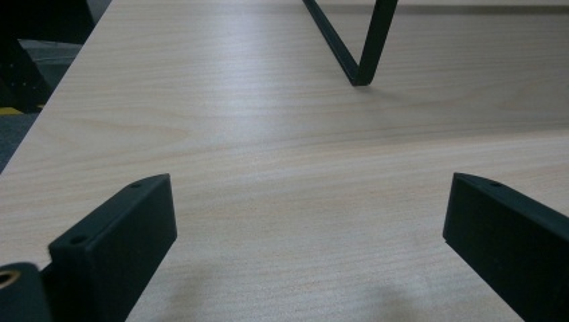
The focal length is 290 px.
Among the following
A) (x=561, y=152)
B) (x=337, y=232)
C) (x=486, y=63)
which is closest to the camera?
(x=337, y=232)

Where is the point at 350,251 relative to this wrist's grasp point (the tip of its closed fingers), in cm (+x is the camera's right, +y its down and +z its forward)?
(2.7, 4.2, 4.6)

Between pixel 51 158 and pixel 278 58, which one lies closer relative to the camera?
pixel 51 158

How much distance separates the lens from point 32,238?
15.3cm

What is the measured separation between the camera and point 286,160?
0.671 feet

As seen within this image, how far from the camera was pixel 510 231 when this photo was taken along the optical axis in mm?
77

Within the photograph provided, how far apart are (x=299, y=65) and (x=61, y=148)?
215mm

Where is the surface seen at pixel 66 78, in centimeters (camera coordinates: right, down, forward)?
(-19.1, -7.3, 25.3)

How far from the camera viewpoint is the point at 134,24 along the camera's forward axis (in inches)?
13.10

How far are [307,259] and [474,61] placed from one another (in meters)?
0.319

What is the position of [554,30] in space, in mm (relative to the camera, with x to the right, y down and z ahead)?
(384, -187, 413)

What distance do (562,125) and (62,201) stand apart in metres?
0.389

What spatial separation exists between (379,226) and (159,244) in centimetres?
13.0

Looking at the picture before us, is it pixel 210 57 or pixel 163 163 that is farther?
pixel 210 57

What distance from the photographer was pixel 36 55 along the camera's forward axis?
1301mm

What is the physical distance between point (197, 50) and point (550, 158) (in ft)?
1.071

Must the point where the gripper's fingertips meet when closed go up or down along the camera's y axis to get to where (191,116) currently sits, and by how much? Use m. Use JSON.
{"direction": "up", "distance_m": 0.043}

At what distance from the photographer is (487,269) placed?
8.4 cm

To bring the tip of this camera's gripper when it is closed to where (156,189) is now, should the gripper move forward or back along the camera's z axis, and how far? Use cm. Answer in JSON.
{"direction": "back", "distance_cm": 3.5}

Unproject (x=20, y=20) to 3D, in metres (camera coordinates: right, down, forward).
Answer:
(-0.972, -0.520, 1.072)

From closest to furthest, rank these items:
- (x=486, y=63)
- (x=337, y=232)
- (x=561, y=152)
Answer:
(x=337, y=232) → (x=561, y=152) → (x=486, y=63)

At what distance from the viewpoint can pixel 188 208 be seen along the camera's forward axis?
17.2 cm

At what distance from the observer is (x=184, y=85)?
258 mm

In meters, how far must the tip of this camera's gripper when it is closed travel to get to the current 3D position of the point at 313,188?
0.076

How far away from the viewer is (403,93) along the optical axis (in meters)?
0.273

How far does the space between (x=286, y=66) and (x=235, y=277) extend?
214mm
